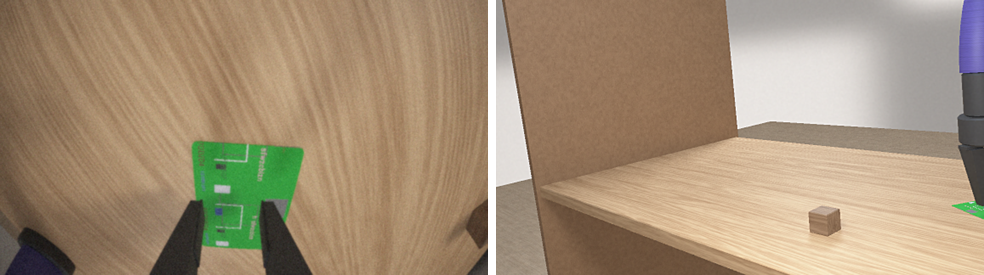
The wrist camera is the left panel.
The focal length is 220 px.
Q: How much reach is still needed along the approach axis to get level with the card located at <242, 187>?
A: 1.4 cm
